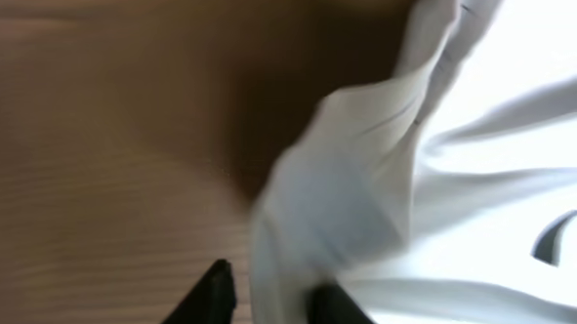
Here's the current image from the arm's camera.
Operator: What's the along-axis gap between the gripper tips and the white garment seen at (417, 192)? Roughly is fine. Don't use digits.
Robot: six centimetres
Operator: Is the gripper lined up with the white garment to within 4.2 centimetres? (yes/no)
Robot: no
